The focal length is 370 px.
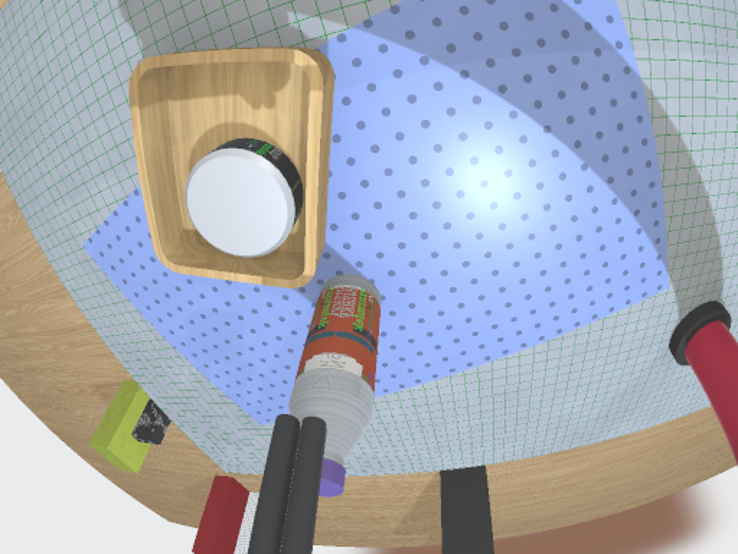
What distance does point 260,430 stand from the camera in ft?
1.591

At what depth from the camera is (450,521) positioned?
6.404 ft

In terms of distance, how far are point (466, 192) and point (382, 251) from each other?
3.23 inches

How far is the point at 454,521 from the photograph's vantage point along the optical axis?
1944 mm

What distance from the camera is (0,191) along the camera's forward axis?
127.0 centimetres

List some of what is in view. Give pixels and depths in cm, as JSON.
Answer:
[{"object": "tray", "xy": [221, 114], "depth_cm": 24.0}, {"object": "bottle", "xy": [339, 371], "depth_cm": 23.1}, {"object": "can", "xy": [244, 196], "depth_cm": 23.9}]

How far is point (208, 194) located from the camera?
239 mm

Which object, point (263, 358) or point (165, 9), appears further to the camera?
point (263, 358)

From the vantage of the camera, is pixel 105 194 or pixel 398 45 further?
pixel 105 194

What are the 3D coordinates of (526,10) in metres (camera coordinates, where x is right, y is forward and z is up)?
(0.103, 0.185, 0.173)

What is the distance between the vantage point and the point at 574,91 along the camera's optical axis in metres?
0.212

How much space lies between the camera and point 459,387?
395 mm

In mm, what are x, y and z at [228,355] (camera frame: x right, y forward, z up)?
(-158, 393, -88)

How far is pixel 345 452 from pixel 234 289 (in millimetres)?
196

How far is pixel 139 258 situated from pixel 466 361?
348 mm

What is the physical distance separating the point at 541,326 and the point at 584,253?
0.286ft

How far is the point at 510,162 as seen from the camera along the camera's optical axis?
24.9cm
